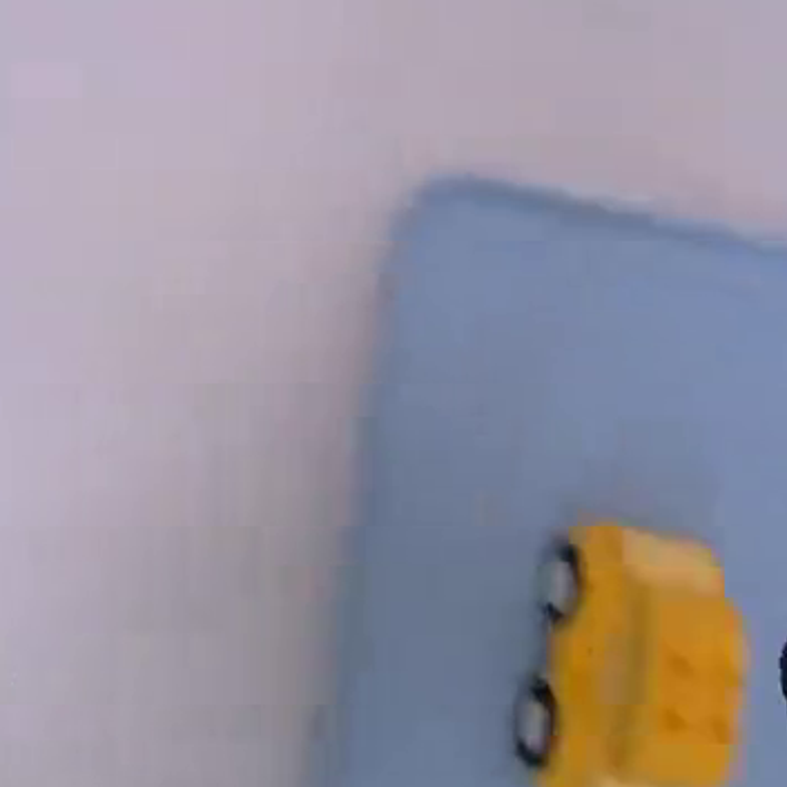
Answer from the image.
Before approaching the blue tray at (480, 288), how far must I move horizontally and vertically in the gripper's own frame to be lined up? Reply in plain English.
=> Go 42mm to the right and 67mm down.
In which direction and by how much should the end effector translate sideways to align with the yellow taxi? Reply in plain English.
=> Roughly 86mm to the right.
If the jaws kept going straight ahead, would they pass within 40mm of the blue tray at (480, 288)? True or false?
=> false
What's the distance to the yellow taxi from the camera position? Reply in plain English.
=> It's about 269mm away.
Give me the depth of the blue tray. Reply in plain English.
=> Approximately 348mm.
